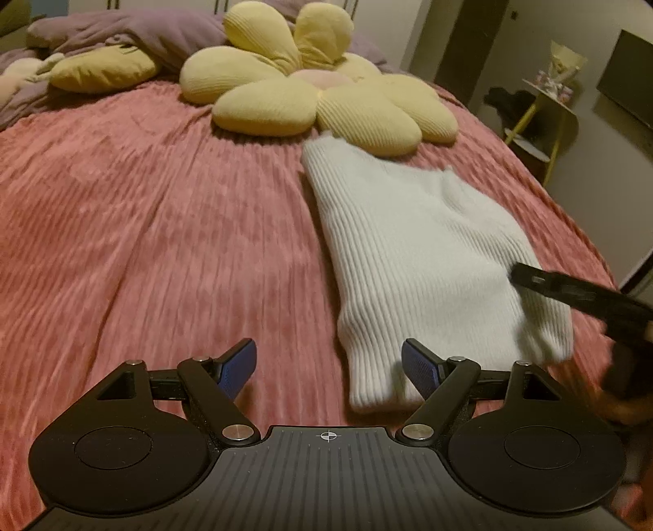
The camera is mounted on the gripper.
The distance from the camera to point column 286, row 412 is 17.3 centimetres.
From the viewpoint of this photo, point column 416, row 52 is 292.7 centimetres away.
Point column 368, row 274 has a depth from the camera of 19.5 centimetres.
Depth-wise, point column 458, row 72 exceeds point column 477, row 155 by 218.6 centimetres.
